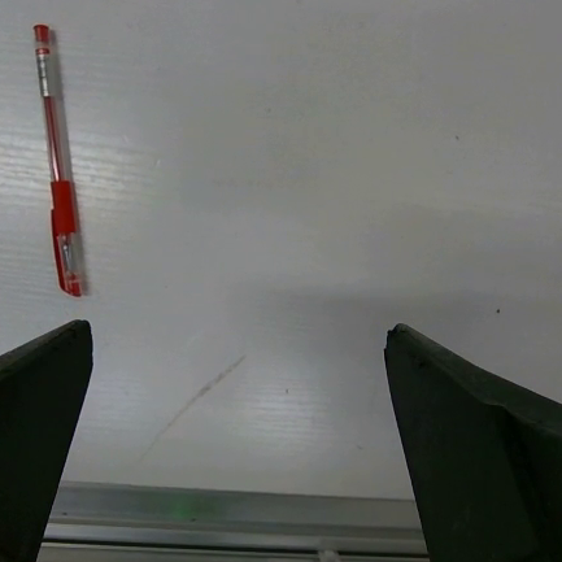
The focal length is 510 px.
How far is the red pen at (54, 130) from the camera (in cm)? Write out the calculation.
True size ≈ 14.8 cm
Opposite edges: (45, 26), (70, 294)
Size in pixels = sqrt((70 - 45)^2 + (294 - 26)^2) = 269 px
Depth = focal length * true size / size in pixels = 510 * 14.8 / 269 = 28.1 cm
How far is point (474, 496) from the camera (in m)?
0.089
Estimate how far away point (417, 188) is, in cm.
30.0
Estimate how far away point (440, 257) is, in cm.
30.6
